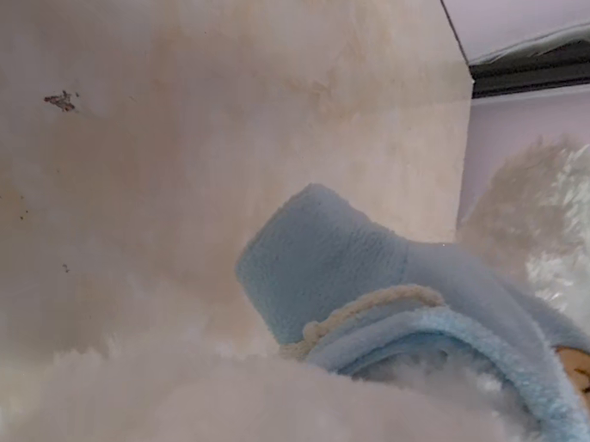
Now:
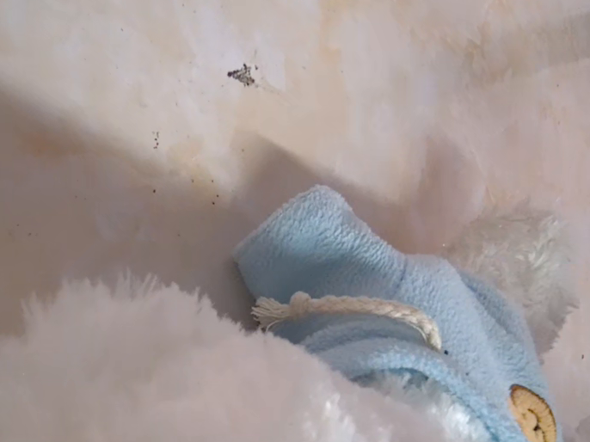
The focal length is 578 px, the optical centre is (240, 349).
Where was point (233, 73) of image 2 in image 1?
[50, 99]
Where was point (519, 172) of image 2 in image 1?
[363, 204]
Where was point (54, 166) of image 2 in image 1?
out of view
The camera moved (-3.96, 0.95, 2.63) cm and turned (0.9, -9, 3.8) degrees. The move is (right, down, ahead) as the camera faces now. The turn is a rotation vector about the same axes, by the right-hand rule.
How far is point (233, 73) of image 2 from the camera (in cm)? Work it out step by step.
In image 1: (50, 99)
Lens distortion: small, but non-square pixels can throw off triangulation
Depth ≈ 20.2 cm
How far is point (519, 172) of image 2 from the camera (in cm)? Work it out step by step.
In image 1: (363, 204)
Lens distortion: small, but non-square pixels can throw off triangulation
Depth ≈ 42.3 cm
